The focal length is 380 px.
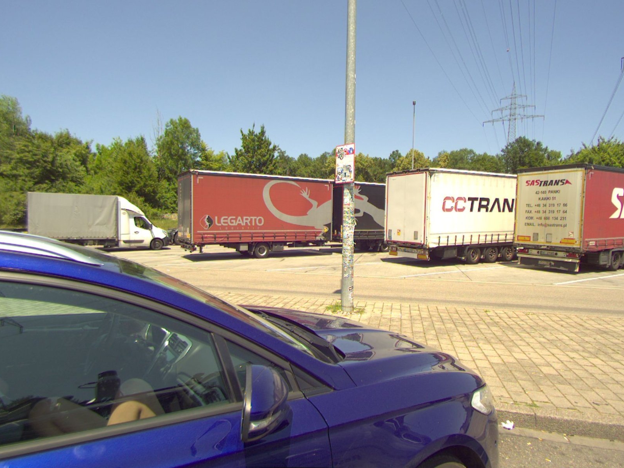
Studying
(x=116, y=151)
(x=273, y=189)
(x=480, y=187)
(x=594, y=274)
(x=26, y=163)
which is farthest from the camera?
(x=116, y=151)

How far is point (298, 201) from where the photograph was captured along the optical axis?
20097 mm

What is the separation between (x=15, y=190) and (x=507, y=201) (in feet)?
107

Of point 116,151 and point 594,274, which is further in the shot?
point 116,151

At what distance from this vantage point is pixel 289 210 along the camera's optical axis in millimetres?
19791

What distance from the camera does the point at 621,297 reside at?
31.4 feet

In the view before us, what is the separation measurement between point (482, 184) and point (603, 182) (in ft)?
14.3

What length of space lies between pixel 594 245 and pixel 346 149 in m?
14.0

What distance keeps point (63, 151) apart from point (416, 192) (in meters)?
37.6

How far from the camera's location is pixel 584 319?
633 centimetres

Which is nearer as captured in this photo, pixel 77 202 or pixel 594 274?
pixel 594 274

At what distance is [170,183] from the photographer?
4002 centimetres

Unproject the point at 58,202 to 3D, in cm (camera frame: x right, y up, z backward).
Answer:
(-1372, 164, -2028)

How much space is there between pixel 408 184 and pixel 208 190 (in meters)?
8.94

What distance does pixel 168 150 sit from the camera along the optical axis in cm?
4113

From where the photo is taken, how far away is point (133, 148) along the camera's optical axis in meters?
37.1

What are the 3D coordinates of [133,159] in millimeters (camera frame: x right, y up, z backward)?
(-17176, 6861, -36212)

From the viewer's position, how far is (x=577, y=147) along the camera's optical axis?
1552 inches

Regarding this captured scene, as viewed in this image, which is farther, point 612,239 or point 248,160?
point 248,160

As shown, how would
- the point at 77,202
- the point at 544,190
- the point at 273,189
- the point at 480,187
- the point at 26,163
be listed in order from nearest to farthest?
the point at 544,190, the point at 480,187, the point at 273,189, the point at 77,202, the point at 26,163

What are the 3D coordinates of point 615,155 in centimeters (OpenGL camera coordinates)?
(2914, 729, -3820)

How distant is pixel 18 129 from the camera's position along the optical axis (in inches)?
1567

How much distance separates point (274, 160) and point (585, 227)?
35068mm
